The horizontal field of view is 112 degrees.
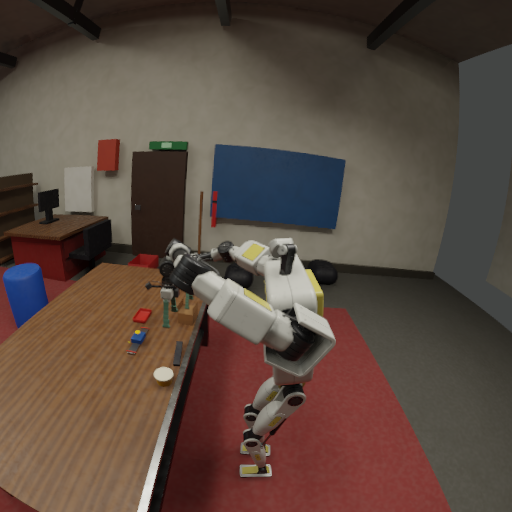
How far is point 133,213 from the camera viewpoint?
4.937m

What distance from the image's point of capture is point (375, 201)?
5081mm

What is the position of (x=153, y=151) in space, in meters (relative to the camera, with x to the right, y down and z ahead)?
(-1.985, -2.023, 4.548)

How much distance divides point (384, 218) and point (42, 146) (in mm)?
8208

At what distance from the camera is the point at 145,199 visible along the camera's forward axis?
15.916 ft

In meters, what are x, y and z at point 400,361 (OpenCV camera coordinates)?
(1.781, 1.300, 2.720)

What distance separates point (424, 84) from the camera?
163.98 inches

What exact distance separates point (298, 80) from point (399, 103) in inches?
88.31

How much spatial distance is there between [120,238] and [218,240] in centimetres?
223.8

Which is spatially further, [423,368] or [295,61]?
[295,61]

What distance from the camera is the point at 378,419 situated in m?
1.903

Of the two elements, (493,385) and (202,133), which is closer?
(493,385)

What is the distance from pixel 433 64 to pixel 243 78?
451.5cm

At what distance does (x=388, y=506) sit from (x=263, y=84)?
19.929 ft

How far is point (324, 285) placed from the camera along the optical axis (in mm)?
4766

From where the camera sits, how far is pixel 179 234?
5097mm

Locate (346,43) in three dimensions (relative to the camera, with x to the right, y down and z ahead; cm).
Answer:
(187.6, -440.4, 396.2)

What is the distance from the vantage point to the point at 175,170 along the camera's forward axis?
15.369 ft

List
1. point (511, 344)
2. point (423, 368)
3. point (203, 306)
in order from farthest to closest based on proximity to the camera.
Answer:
point (511, 344), point (423, 368), point (203, 306)

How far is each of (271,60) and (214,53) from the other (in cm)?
114.0

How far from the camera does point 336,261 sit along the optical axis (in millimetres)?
5508

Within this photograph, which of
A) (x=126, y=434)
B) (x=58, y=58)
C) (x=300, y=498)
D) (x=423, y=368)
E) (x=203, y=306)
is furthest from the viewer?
(x=58, y=58)

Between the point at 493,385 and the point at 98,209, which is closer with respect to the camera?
the point at 493,385
